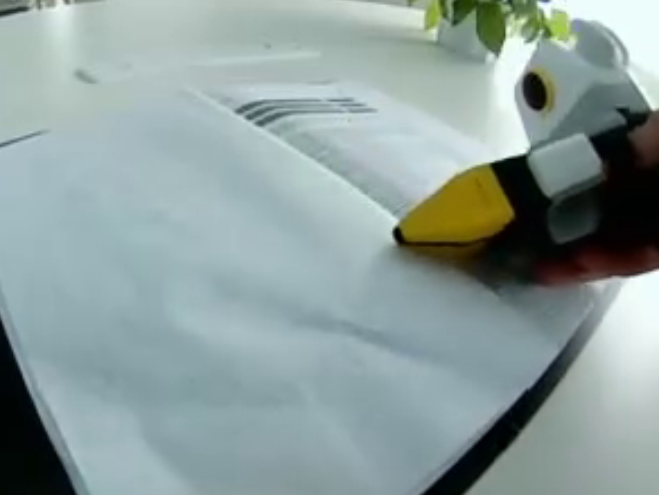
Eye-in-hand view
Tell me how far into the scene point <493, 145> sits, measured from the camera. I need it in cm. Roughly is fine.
42 cm

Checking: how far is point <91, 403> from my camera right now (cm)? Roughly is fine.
13 cm

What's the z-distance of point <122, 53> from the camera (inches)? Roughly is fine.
19 in

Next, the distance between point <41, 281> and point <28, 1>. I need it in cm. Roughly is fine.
405 cm

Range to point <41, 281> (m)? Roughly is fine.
0.17 m

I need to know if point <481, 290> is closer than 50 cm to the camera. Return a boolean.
true

